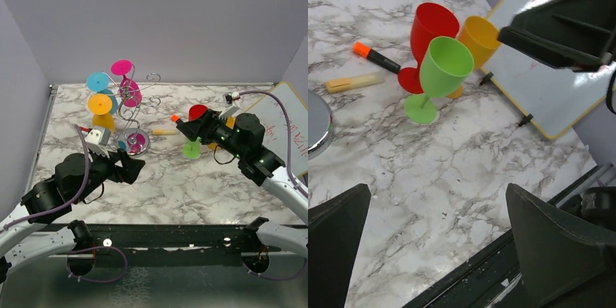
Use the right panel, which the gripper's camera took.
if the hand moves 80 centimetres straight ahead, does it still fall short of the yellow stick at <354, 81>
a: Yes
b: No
b
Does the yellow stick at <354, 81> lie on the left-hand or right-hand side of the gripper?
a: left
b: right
a
